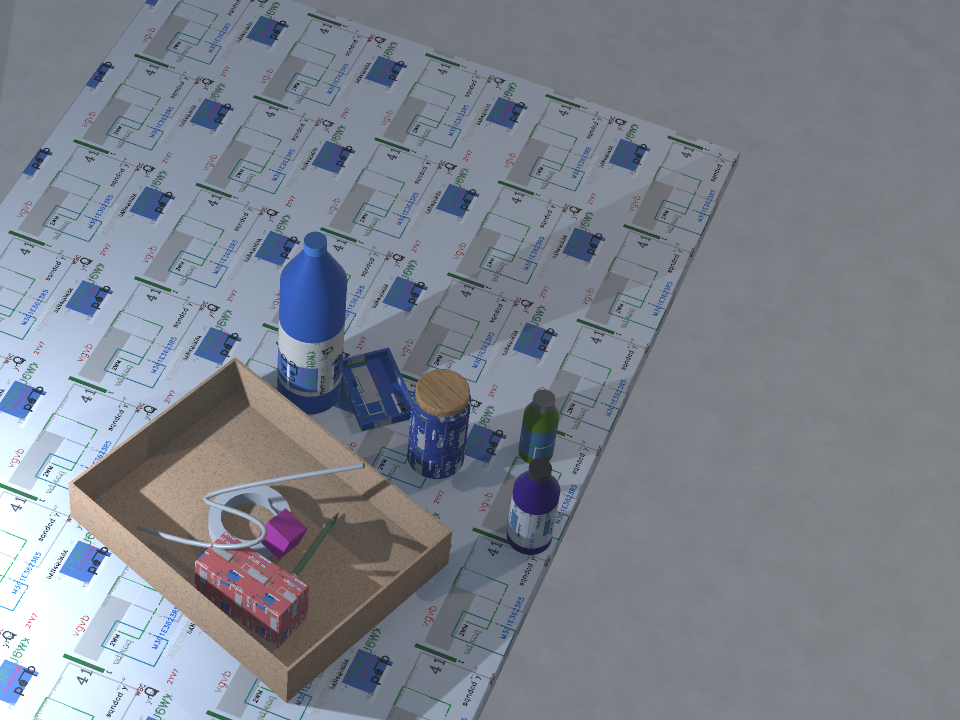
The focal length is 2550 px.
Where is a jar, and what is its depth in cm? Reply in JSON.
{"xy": [439, 424], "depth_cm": 333.6}
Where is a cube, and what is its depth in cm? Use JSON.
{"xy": [283, 533], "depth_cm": 327.9}
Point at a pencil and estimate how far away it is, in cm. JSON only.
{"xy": [314, 546], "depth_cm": 334.0}
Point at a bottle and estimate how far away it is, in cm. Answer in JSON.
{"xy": [539, 427], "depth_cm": 340.1}
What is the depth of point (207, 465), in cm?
341.8
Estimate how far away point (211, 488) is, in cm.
339.5
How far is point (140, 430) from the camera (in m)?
3.356
